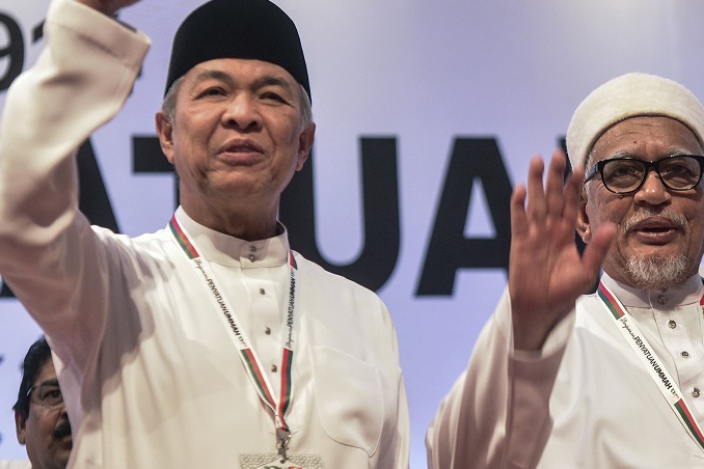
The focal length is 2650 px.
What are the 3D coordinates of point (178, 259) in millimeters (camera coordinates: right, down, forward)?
(-372, 54, 5673)

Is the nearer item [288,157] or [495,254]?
[288,157]

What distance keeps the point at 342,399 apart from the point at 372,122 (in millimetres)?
4620

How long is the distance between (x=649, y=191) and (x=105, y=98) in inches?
77.0

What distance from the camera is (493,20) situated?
402 inches

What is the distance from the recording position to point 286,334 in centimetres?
553

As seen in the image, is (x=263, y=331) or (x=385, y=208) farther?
(x=385, y=208)

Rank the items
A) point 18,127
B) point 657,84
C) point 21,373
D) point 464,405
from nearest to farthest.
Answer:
point 18,127, point 464,405, point 657,84, point 21,373

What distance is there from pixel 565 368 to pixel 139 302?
1.20 m

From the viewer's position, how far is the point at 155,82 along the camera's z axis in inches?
382

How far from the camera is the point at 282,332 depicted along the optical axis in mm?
5542

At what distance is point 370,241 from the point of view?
32.1ft

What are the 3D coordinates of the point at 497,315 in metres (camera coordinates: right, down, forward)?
(0.28, 0.16, 5.13)

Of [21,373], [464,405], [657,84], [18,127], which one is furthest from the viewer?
[21,373]

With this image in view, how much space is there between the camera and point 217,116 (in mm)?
5586

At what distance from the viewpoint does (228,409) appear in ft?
16.9

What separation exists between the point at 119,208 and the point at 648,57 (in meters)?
2.20

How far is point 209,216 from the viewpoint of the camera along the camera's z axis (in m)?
5.77

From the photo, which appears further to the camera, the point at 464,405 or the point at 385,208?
the point at 385,208

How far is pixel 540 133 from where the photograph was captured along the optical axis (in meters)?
10.2

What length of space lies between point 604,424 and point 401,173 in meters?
4.11

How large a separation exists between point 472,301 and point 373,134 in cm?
73

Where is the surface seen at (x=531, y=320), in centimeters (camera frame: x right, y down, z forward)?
(34, 16, 499)
